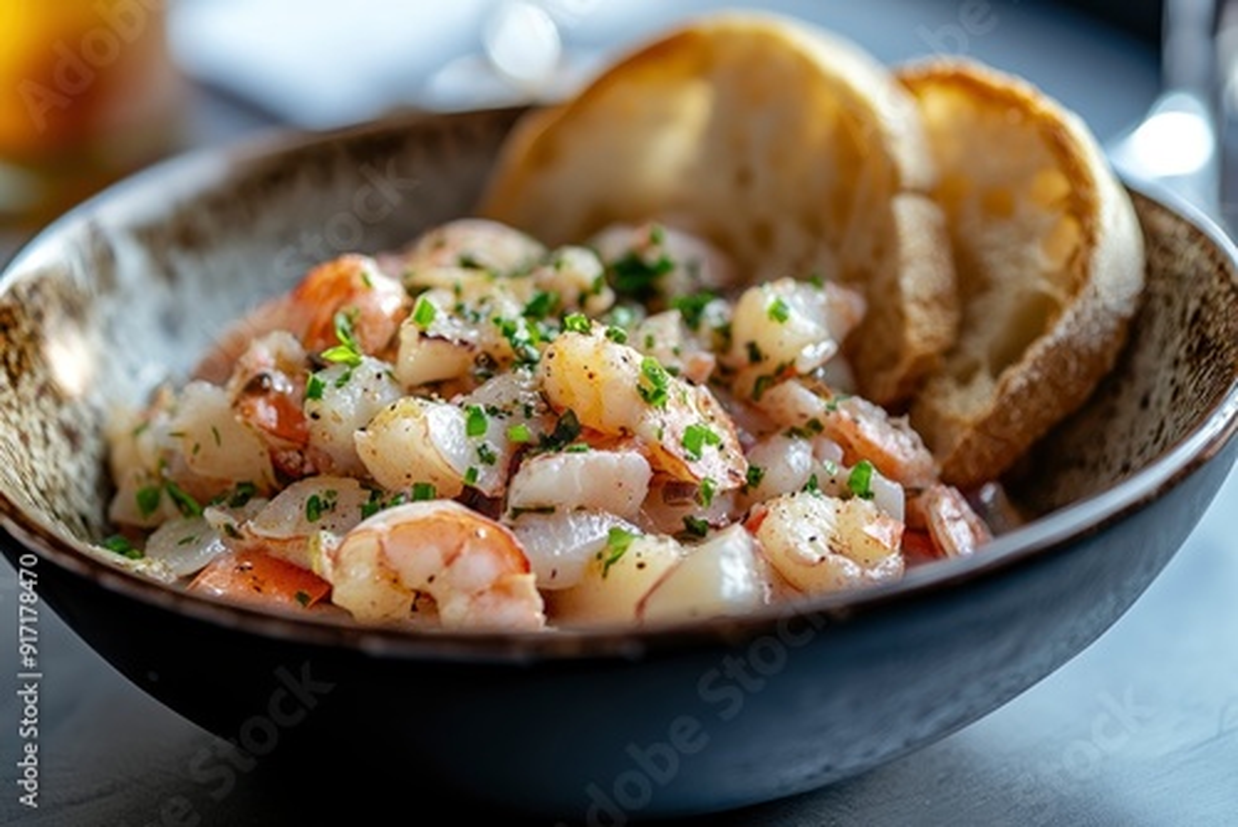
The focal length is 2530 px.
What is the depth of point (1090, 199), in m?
0.467
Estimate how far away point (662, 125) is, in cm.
54.0
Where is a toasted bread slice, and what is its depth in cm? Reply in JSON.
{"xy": [756, 172], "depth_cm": 52.8}
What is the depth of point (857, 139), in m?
0.498
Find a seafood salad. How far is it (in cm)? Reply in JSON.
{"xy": [528, 441], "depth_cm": 41.2}
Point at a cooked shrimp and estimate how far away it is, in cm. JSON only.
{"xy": [434, 568], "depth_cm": 37.8}
